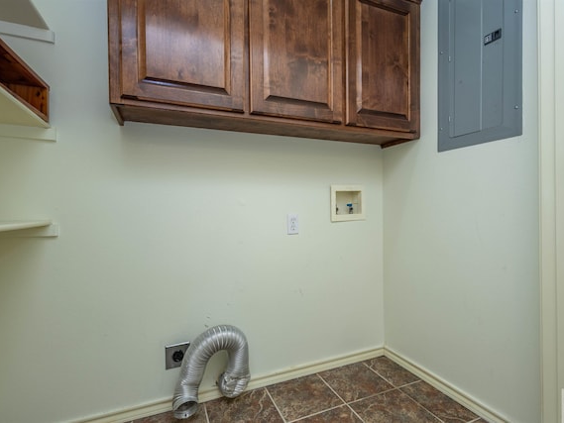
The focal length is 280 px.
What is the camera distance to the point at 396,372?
166cm

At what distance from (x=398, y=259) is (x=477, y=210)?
575 mm

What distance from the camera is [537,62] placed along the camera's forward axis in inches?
42.2

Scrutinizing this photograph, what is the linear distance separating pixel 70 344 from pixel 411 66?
2.18 m

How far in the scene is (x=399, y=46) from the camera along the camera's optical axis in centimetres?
148

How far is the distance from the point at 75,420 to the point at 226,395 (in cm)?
67

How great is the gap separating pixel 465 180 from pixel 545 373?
84 cm

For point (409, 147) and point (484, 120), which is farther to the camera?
point (409, 147)

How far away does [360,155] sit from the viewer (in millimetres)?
1789

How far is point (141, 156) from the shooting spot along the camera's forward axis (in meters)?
1.32

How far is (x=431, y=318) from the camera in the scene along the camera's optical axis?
1.56m

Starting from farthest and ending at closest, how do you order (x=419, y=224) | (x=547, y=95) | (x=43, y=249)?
(x=419, y=224), (x=43, y=249), (x=547, y=95)

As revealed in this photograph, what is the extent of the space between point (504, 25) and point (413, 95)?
44 cm

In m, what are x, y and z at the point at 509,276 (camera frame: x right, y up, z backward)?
(0.99, -0.28, -1.20)

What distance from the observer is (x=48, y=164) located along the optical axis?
3.91ft

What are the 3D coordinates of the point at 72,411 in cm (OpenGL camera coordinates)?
(-94, -90, -125)

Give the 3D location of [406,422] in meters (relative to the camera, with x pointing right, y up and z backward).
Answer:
(0.58, -0.97, -1.27)

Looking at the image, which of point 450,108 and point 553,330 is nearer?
point 553,330

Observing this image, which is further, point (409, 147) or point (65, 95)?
point (409, 147)

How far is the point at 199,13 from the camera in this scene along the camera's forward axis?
3.62 feet

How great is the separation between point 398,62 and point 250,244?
1.27 meters

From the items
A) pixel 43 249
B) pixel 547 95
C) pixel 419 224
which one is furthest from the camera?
pixel 419 224

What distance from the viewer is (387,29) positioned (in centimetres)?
144
